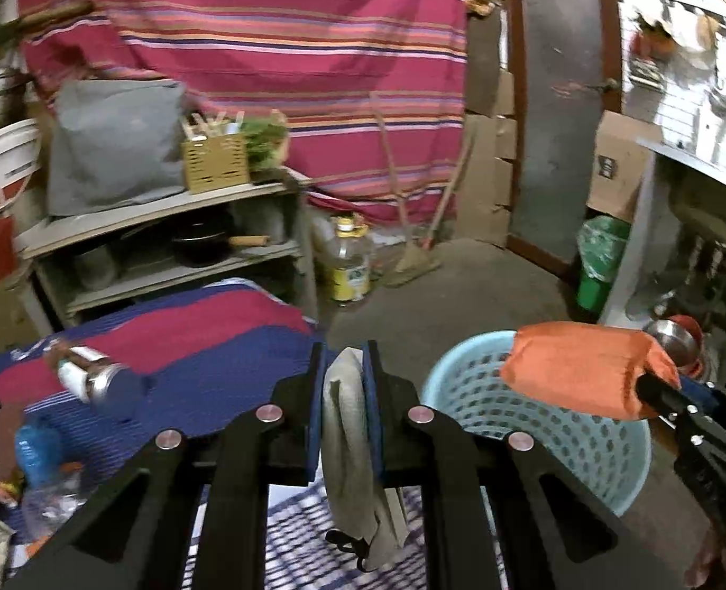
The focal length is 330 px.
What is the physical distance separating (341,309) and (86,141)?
1022mm

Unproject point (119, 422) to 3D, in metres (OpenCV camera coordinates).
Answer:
(-0.241, 0.134, 0.244)

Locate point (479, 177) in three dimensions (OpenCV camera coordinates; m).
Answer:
(0.625, -0.609, 1.573)

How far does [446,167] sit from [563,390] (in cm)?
152.4

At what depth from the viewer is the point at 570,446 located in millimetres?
328

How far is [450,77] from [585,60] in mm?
671

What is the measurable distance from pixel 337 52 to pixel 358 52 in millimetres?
92

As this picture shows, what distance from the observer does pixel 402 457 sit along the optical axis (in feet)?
0.22

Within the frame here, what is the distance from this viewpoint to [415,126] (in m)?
1.32

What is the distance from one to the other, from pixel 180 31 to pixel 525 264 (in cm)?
180.6

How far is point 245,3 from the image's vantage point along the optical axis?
0.71 meters

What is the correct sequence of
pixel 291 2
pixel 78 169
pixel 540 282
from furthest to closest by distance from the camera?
pixel 540 282 > pixel 291 2 > pixel 78 169

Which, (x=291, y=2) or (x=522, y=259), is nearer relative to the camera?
(x=291, y=2)

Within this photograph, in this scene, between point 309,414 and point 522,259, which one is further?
point 522,259

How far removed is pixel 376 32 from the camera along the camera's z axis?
3.263 feet

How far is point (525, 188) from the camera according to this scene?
144.7cm

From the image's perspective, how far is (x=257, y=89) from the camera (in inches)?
35.98

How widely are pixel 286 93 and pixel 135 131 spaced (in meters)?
0.60

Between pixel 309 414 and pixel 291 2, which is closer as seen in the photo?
pixel 309 414

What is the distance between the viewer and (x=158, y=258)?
82.2 cm

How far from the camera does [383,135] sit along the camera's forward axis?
127.0 centimetres

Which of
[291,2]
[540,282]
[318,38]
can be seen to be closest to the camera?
[291,2]

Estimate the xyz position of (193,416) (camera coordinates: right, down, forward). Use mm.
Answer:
(-157, 117, 264)
